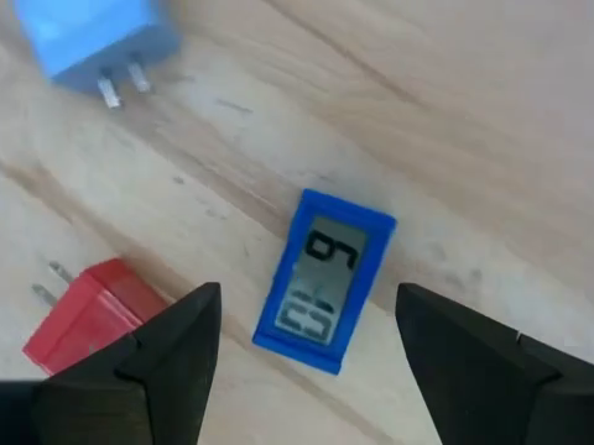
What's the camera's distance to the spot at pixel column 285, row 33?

~154 millimeters

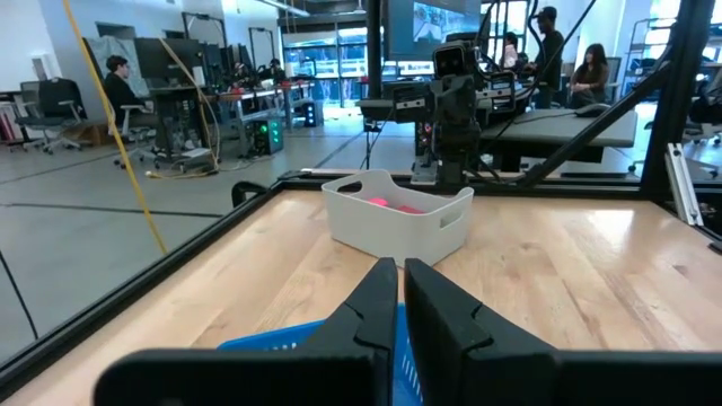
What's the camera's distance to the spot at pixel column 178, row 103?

~4198 millimeters

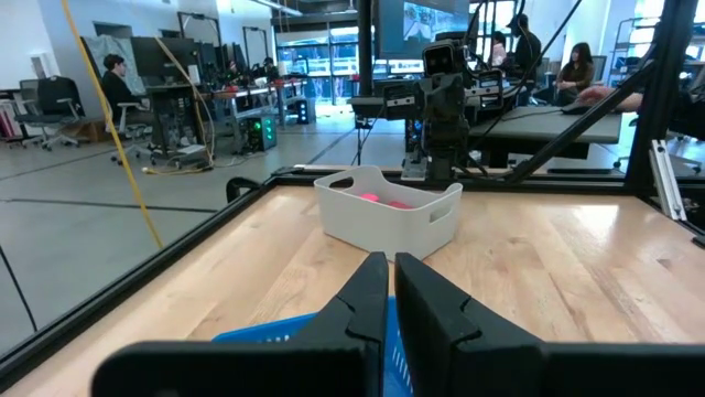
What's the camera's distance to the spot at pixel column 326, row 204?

~535 millimeters

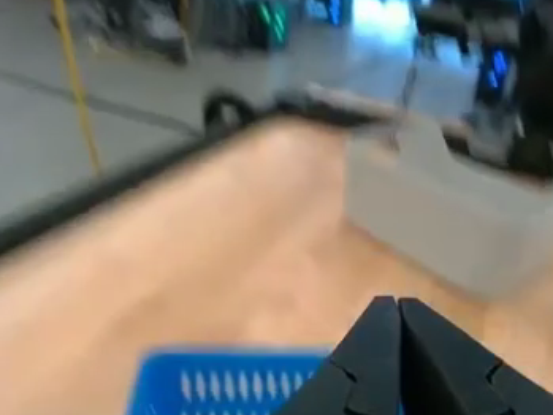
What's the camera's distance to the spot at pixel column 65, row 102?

~3349 millimeters

